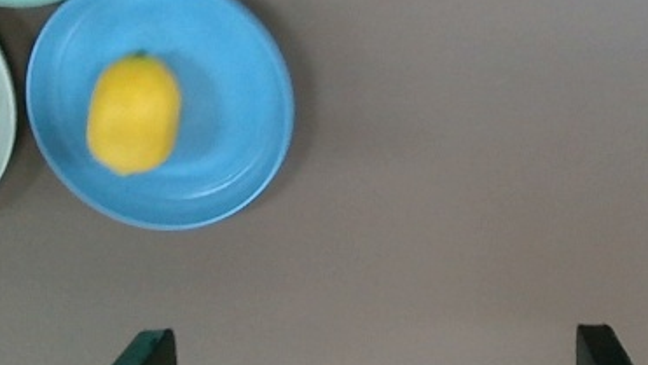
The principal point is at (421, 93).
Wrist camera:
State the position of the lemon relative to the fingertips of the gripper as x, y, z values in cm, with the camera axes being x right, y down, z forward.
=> [-18.7, -4.5, 30.2]
